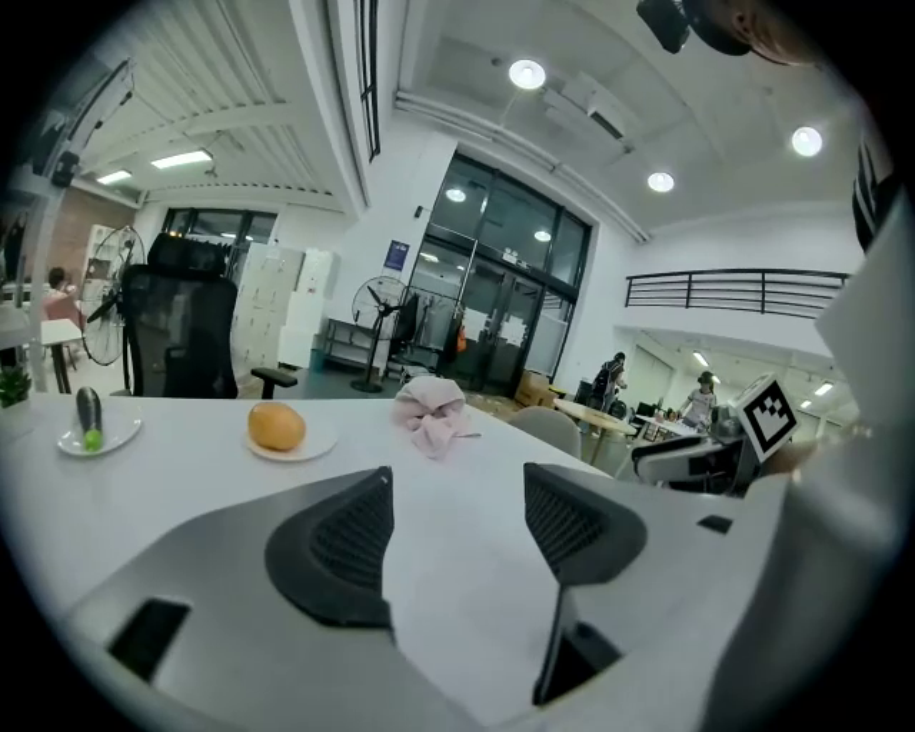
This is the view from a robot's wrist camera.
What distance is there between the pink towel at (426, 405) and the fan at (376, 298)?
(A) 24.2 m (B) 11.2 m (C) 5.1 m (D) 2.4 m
D
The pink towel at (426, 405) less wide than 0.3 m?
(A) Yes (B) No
A
